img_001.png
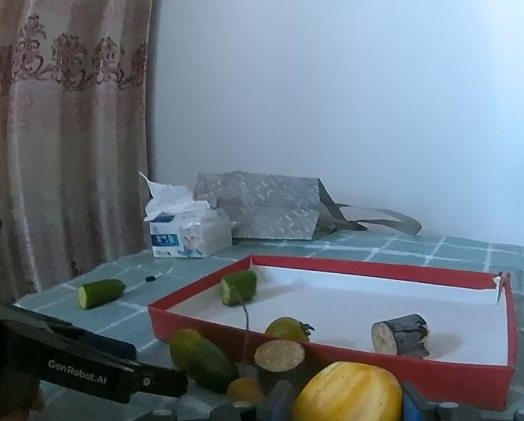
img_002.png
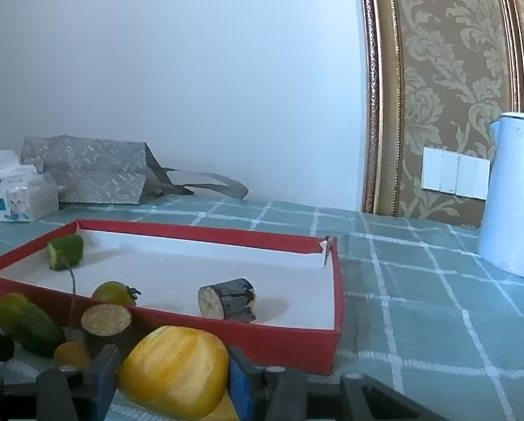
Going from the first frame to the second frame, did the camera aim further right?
yes
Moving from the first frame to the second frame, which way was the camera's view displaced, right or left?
right
